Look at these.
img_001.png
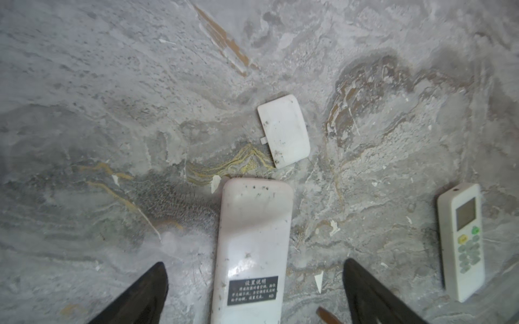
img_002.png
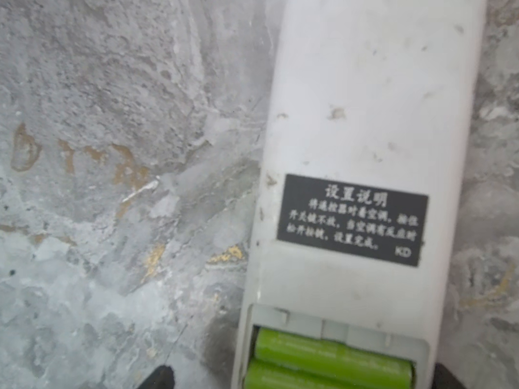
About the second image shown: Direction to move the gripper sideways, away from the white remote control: left.
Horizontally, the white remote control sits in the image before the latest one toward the right.
